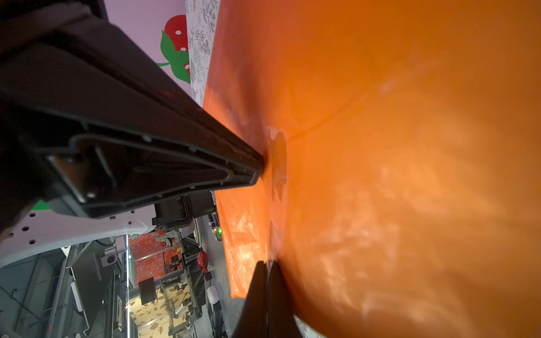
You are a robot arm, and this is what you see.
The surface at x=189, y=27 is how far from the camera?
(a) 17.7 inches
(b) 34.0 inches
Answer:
(a)
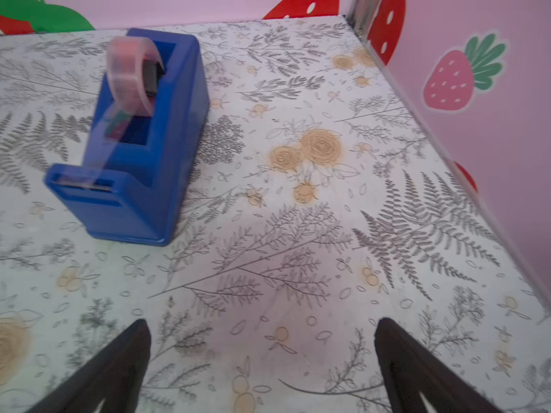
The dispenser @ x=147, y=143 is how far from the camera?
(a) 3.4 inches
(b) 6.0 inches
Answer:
(b)
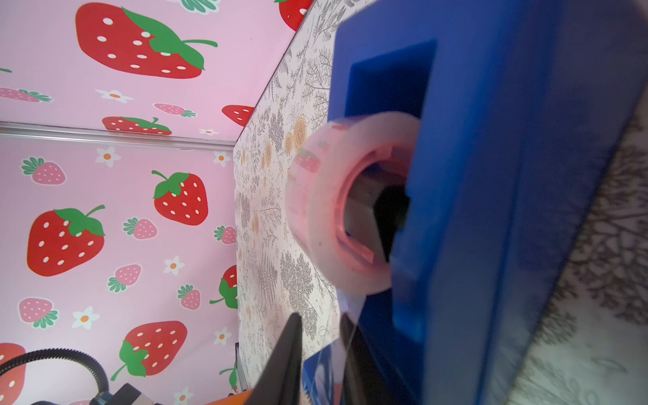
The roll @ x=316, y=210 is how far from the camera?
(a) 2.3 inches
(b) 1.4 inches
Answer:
(a)
